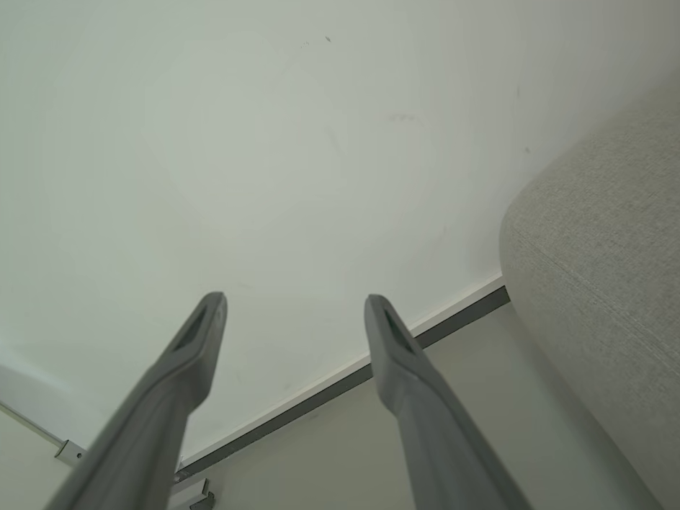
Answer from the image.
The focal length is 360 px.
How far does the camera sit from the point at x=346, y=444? Looks like 29.1 in.
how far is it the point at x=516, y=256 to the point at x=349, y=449 I'd say 21.9 in.
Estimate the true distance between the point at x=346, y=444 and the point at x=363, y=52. Roughly 29.0 in.
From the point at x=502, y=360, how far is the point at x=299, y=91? Around 23.1 in.
